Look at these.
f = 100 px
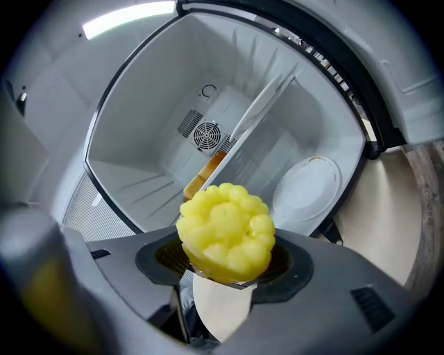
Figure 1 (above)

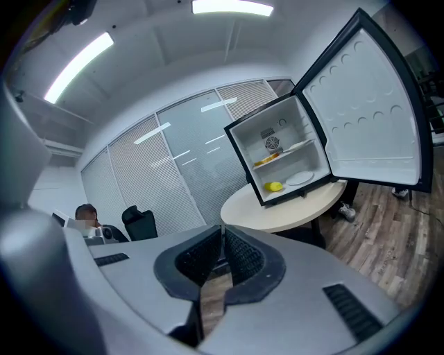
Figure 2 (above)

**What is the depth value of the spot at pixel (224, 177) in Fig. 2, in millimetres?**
1532 mm

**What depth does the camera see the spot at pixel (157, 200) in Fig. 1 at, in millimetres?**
199 mm

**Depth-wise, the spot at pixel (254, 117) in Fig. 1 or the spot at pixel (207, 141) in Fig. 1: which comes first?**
the spot at pixel (254, 117) in Fig. 1

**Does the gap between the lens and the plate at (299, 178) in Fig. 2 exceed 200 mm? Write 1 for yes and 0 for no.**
1

